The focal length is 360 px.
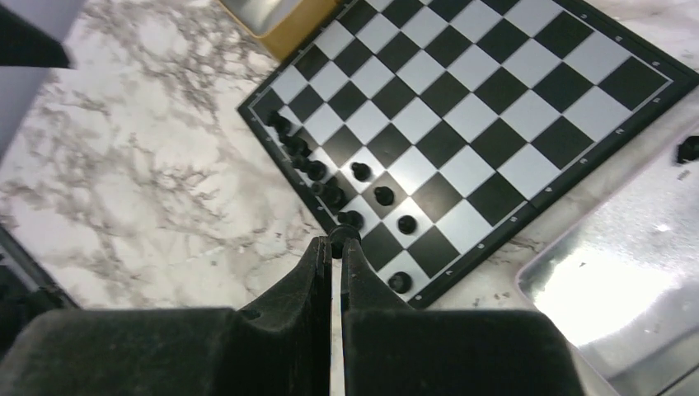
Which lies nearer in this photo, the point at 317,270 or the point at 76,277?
the point at 317,270

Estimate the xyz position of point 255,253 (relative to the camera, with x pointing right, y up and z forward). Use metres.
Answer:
(-0.097, -0.055, 0.365)

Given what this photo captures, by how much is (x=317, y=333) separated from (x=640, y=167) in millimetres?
293

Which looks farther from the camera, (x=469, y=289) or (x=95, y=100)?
(x=95, y=100)

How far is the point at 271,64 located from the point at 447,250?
0.921 ft

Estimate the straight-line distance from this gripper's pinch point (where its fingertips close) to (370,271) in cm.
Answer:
4.7

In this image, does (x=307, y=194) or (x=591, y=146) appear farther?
(x=307, y=194)

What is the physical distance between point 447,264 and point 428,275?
0.68 inches

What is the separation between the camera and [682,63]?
0.251 metres

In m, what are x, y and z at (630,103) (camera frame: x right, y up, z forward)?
(0.202, 0.070, 0.256)

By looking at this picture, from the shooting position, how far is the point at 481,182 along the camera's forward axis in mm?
283

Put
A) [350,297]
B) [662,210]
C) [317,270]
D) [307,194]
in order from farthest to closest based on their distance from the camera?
[307,194] → [662,210] → [317,270] → [350,297]

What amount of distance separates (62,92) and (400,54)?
532mm

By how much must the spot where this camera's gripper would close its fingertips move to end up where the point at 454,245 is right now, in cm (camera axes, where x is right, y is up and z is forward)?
(8.7, -1.7, 13.3)

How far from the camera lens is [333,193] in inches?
12.52

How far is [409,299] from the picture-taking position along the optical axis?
28.7 cm

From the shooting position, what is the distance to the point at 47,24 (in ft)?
1.886

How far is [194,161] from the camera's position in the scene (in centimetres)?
41.8

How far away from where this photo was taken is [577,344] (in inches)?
9.98

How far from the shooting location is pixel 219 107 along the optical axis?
41.9 cm

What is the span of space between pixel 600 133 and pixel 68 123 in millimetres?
658

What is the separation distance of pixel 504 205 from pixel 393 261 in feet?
0.320

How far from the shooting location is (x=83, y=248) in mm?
459

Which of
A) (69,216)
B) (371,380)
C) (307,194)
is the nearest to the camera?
(371,380)

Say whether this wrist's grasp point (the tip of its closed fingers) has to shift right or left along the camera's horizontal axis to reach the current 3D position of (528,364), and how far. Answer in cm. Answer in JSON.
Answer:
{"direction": "right", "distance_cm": 2.0}

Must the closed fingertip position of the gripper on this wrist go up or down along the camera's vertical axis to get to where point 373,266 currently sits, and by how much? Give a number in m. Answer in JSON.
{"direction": "down", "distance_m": 0.037}

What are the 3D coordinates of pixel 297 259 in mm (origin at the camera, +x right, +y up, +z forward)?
(-53, -57, 347)
